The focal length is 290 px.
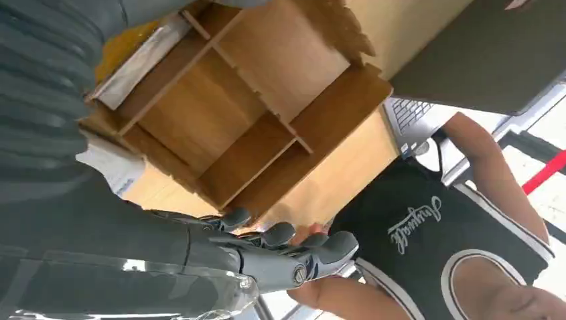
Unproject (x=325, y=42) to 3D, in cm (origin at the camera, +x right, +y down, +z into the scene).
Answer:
(4.2, -11.6, 28.6)

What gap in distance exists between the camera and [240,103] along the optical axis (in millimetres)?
282

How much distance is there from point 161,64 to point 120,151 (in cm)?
11.0

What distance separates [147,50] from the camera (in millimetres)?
222

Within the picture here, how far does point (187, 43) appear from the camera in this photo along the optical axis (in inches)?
8.88

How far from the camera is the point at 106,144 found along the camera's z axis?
0.910 ft

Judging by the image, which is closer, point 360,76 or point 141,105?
point 141,105

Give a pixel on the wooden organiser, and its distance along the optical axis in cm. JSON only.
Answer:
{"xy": [219, 120], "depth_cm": 28.1}

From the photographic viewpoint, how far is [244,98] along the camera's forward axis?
0.922ft

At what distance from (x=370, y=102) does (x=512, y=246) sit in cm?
60.3

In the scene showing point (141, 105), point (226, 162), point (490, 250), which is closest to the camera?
point (141, 105)

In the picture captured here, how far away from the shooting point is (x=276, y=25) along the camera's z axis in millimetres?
264

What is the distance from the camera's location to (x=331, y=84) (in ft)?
0.998

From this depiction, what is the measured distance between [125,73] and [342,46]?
20.0cm

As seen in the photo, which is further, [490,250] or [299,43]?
[490,250]

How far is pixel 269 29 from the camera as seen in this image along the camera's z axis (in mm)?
263

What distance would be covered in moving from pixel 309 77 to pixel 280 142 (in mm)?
79

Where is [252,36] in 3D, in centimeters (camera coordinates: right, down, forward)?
(-2.8, -11.1, 26.0)
